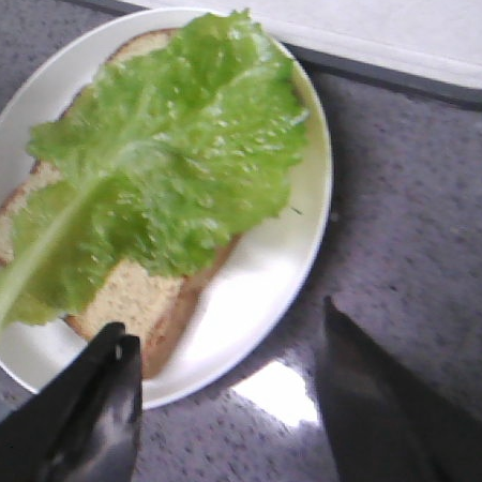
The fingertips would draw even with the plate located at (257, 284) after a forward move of 9.1 cm.
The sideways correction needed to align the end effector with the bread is 2.7 cm to the left.
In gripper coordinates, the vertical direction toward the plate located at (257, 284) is down.
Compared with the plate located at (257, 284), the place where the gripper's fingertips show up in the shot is lower.
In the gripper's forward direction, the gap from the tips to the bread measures 8.5 cm.
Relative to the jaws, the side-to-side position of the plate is 1.3 cm to the right.
